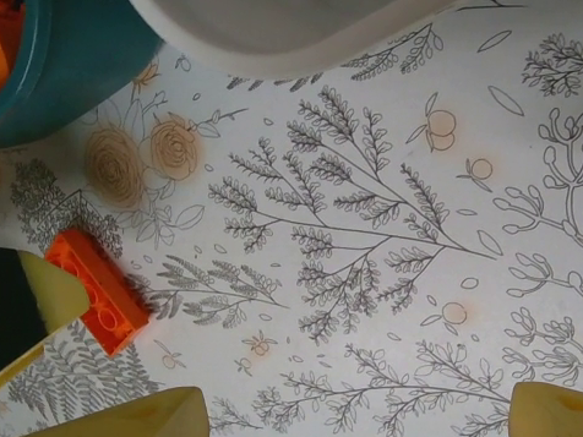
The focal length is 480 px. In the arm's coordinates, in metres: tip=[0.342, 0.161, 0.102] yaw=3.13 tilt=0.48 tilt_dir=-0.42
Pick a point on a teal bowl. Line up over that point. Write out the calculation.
Teal bowl: at (86, 42)
Spot straight below the gripper: (461, 265)
Gap right in the picture ~ -0.125 m
Gap up in the picture ~ 0.080 m
Picture right, in the arm's axes = (cos(yaw), sin(yaw)) = (cos(3.13), sin(3.13)) = (-1.000, 0.012)
Picture up, in the arm's axes = (-sin(yaw), cos(yaw)) = (-0.012, -1.000)
Move = gap right * picture right + gap up * picture up = -0.125 * (-1.000, 0.012) + 0.080 * (-0.012, -1.000) = (0.124, -0.082) m
New position = tip + move = (0.342, 0.161) + (0.124, -0.082) = (0.466, 0.079) m
Length of the move = sqrt(0.124**2 + (-0.082)**2) = 0.149 m
Lined up already (within 0.02 m)? 0.149 >= 0.02, so no
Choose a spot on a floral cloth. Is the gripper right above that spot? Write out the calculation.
Floral cloth: at (462, 213)
Spot straight below the gripper: (461, 265)
Gap right in the picture ~ 0.000 m
Gap up in the picture ~ 0.019 m
Picture right, in the arm's axes = (cos(yaw), sin(yaw)) = (cos(3.13), sin(3.13)) = (-1.000, 0.012)
Picture up, in the arm's axes = (-sin(yaw), cos(yaw)) = (-0.012, -1.000)
Move = gap right * picture right + gap up * picture up = 0.000 * (-1.000, 0.012) + 0.019 * (-0.012, -1.000) = (0.000, -0.019) m
New position = tip + move = (0.342, 0.161) + (0.000, -0.019) = (0.342, 0.142) m
Length of the move = sqrt(0.000**2 + (-0.019)**2) = 0.019 m
Lined up (within 0.02 m)? 0.019 < 0.02, so yes
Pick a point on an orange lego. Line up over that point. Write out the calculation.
Orange lego: at (116, 316)
Spot straight below the gripper: (461, 265)
Gap right in the picture ~ -0.169 m
Gap up in the picture ~ -0.047 m
Picture right, in the arm's axes = (cos(yaw), sin(yaw)) = (cos(3.13), sin(3.13)) = (-1.000, 0.012)
Picture up, in the arm's axes = (-sin(yaw), cos(yaw)) = (-0.012, -1.000)
Move = gap right * picture right + gap up * picture up = -0.169 * (-1.000, 0.012) + (-0.047) * (-0.012, -1.000) = (0.170, 0.045) m
New position = tip + move = (0.342, 0.161) + (0.170, 0.045) = (0.512, 0.206) m
Length of the move = sqrt(0.170**2 + 0.045**2) = 0.176 m
Lined up already (within 0.02 m)? 0.176 >= 0.02, so no
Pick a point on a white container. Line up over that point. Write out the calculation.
White container: at (246, 11)
Spot straight below the gripper: (461, 265)
Gap right in the picture ~ -0.054 m
Gap up in the picture ~ 0.082 m
Picture right, in the arm's axes = (cos(yaw), sin(yaw)) = (cos(3.13), sin(3.13)) = (-1.000, 0.012)
Picture up, in the arm's axes = (-sin(yaw), cos(yaw)) = (-0.012, -1.000)
Move = gap right * picture right + gap up * picture up = -0.054 * (-1.000, 0.012) + 0.082 * (-0.012, -1.000) = (0.053, -0.083) m
New position = tip + move = (0.342, 0.161) + (0.053, -0.083) = (0.395, 0.078) m
Length of the move = sqrt(0.053**2 + (-0.083)**2) = 0.098 m
Lined up already (within 0.02 m)? 0.098 >= 0.02, so no
